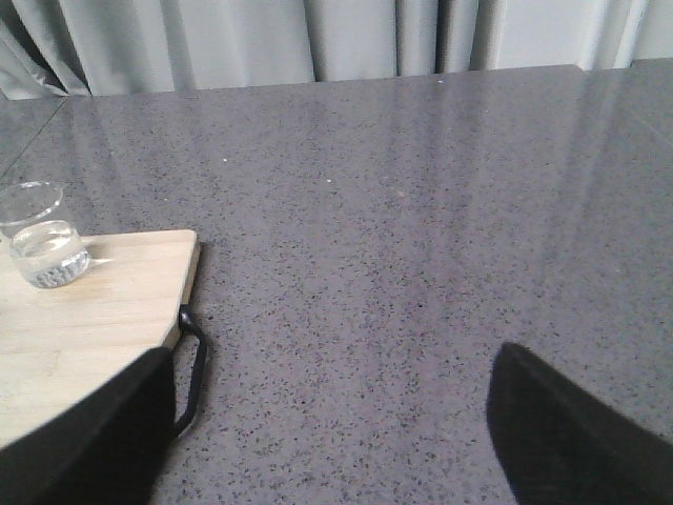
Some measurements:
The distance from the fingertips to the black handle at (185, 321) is 25 cm.
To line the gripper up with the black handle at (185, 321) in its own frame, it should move 10 cm to the left and 10 cm down.
